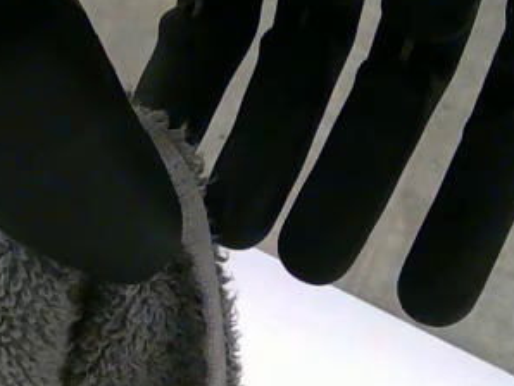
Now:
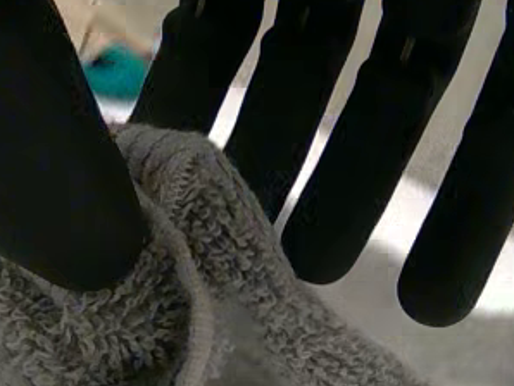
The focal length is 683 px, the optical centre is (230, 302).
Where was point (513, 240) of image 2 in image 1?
out of view
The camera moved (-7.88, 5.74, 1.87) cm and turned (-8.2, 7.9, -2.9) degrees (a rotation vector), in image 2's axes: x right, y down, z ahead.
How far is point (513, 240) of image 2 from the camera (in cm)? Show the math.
Match in image 1: out of view, so can't triangulate
Depth by eye ≈ 63.6 cm
